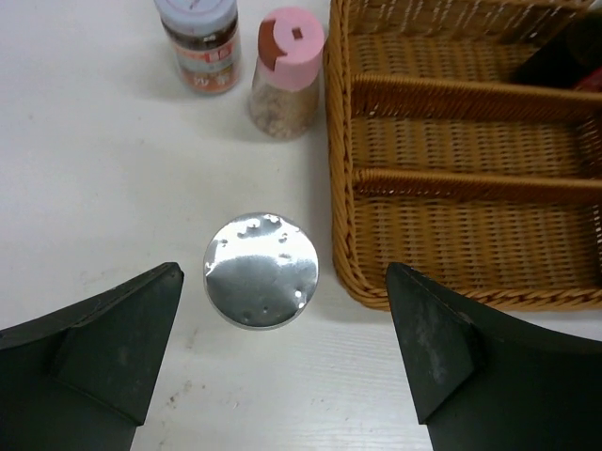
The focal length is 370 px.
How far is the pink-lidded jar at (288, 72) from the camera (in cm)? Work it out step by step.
True size ~ 4.7 cm
Edge pixels: (256, 68), (318, 77)
Size in pixels = sqrt((318 - 256)**2 + (77 - 68)**2) = 63 px
Distance = focal length * true size / size in pixels = 370 * 4.7 / 63 = 27.6 cm
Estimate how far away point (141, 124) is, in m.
0.344
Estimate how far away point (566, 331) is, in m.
0.341
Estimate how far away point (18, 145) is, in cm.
33.0
